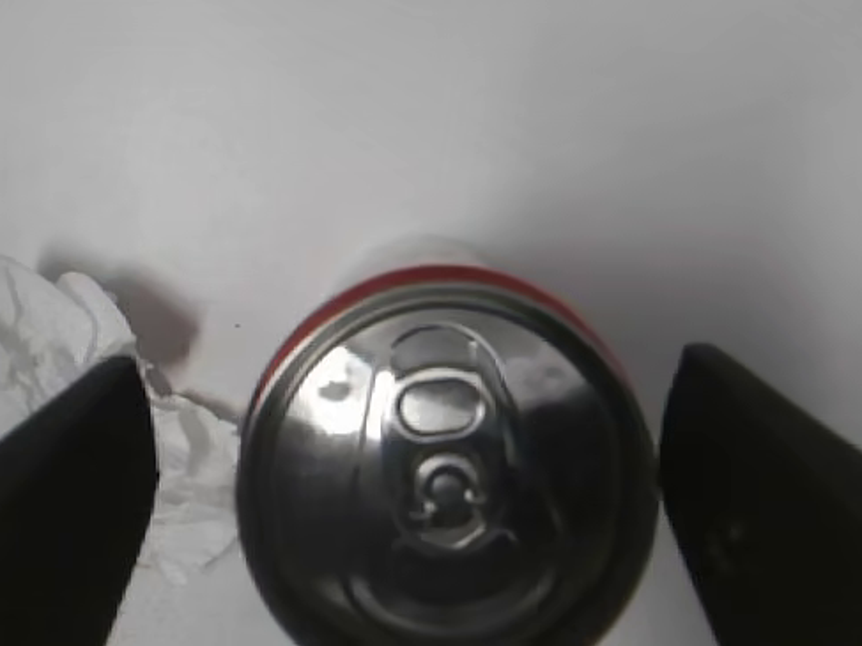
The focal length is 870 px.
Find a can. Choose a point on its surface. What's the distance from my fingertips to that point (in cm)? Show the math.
Where the fingertips would meet: at (414, 424), depth ≈ 12.1 cm
Can: at (448, 499), depth ≈ 10.9 cm
Ahead = object depth - fingertip depth = 10.9 - 12.1 = -1.2 cm
Right of the fingertips ≈ 0.4 cm
Down from the fingertips ≈ 0.7 cm
Distance = √(ahead² + right² + down²) = √((-1.2)² + 0.4² + 0.7²) = 1.4 cm
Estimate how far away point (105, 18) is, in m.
0.245
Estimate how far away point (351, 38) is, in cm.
24.5
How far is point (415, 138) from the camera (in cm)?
24.7
